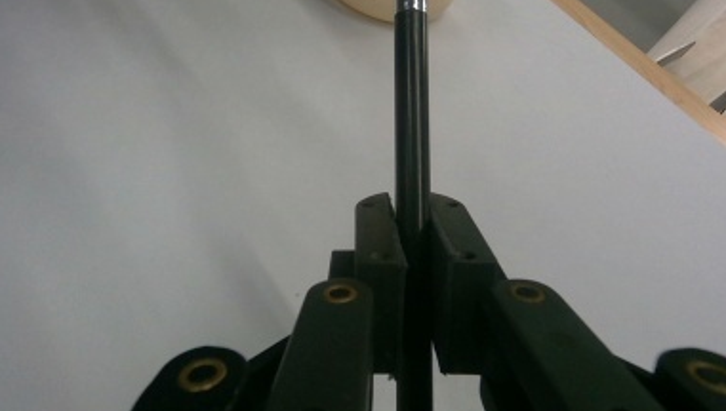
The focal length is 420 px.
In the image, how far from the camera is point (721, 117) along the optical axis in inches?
15.27

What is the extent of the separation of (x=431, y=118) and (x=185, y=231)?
0.484 feet

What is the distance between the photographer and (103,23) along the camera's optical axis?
0.22 metres

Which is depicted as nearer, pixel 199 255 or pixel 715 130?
pixel 199 255

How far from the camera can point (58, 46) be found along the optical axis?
0.20 meters

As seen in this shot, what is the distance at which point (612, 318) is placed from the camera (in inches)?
7.72

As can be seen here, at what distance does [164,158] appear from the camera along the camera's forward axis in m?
0.18

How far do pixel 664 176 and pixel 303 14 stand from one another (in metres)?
0.26

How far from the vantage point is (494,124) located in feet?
0.83

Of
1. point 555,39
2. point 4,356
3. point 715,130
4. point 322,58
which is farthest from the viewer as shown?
point 715,130

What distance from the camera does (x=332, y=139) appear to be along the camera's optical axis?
212 mm

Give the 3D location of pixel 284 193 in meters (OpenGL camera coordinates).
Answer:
(-0.035, 0.006, -0.187)

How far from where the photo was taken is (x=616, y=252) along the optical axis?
0.22m

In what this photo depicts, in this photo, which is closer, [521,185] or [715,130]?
[521,185]

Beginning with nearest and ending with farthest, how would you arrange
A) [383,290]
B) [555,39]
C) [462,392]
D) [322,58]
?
[383,290] < [462,392] < [322,58] < [555,39]

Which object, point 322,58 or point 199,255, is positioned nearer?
point 199,255

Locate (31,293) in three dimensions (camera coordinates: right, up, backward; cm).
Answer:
(-11.1, -3.0, -13.9)

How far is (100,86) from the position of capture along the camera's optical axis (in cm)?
19.4

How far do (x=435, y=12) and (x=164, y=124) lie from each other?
194 millimetres

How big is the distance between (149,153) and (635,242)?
255mm

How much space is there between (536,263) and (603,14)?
1584 mm

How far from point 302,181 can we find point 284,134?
0.03m

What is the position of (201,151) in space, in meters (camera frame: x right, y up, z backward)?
(-0.073, 0.024, -0.188)
